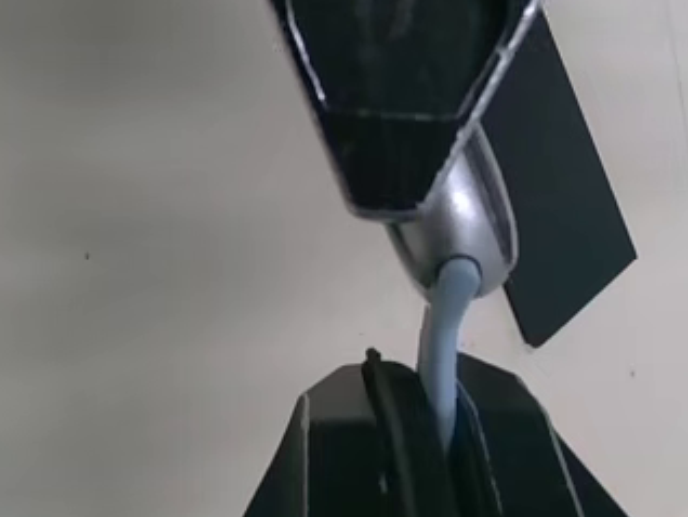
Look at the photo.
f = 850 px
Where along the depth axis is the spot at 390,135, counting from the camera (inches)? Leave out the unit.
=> 2.6
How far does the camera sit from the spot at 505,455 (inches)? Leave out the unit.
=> 2.8
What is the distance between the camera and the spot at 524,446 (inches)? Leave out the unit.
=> 2.8
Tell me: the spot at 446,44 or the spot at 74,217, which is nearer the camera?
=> spot at 446,44
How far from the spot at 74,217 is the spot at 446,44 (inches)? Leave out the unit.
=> 3.6
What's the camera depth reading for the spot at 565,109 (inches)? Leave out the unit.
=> 9.2
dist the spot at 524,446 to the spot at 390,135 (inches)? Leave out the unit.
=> 1.1
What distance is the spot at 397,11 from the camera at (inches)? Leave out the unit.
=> 2.5
